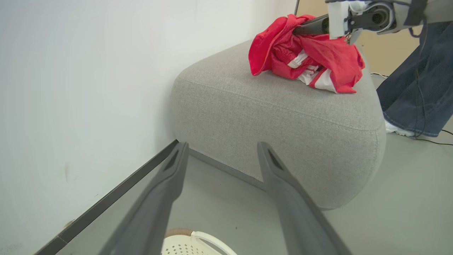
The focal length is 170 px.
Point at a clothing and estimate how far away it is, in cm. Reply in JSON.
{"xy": [311, 56], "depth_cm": 34.4}
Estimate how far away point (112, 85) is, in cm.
39.6
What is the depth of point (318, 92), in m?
0.363
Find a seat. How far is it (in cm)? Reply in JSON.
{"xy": [275, 116], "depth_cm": 36.4}
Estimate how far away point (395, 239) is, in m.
0.442
